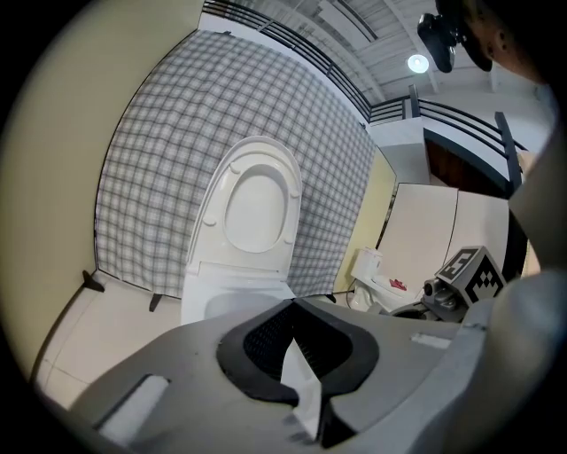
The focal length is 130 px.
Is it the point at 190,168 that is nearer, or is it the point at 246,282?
the point at 246,282

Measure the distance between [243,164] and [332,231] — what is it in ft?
2.935

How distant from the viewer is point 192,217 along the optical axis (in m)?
0.584

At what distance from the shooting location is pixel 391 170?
1.403 m

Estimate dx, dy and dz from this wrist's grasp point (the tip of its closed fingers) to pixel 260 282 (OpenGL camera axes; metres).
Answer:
(-0.099, -0.145, -0.346)

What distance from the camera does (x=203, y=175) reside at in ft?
1.848

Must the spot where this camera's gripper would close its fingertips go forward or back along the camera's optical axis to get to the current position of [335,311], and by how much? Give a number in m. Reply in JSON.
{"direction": "back", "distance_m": 0.032}

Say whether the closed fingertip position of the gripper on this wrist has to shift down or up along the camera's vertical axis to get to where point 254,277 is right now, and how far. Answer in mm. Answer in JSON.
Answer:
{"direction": "down", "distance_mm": 127}

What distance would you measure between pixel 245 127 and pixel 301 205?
22.16 inches

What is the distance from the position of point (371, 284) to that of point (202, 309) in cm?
131.5

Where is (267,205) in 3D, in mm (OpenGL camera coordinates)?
(-76, 88, -523)

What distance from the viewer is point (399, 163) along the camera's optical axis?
6.284ft

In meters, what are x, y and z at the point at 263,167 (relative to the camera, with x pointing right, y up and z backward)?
(-0.084, 0.222, -0.466)

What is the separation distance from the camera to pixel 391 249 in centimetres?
145.3

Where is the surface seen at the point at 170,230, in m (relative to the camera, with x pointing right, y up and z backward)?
(-0.582, -0.018, -0.550)

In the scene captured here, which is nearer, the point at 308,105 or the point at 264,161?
the point at 264,161

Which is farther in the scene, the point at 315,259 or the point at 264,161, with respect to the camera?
the point at 315,259

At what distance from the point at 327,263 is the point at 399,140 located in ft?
7.830

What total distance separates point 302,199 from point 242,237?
510 mm

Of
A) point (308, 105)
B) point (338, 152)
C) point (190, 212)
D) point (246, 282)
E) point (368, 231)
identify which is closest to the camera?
point (246, 282)

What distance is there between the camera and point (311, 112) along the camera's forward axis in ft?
2.386

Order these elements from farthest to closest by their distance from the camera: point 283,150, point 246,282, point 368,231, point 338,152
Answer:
point 368,231 > point 338,152 > point 283,150 > point 246,282

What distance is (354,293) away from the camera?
1294 millimetres

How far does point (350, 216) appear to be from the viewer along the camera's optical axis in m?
1.168

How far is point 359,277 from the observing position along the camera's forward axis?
1.188m

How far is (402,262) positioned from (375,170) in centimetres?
113.6

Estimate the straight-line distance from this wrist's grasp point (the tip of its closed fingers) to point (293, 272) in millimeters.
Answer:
914
